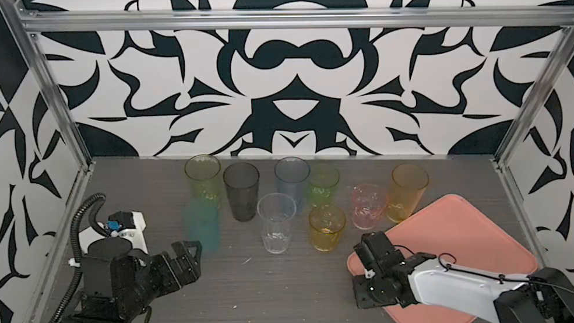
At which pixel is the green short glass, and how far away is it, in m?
(323, 179), 1.074 m
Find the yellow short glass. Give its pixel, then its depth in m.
(326, 222), 1.046 m
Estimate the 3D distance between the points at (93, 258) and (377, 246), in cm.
46.7
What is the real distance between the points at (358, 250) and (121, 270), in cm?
42.2
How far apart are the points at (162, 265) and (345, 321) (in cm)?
44.5
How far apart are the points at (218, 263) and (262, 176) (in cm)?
22.5
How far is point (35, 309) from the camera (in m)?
1.009
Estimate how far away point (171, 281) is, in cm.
68.1
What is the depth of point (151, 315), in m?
0.683
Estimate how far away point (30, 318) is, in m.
0.992
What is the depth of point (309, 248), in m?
1.049
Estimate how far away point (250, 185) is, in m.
1.005
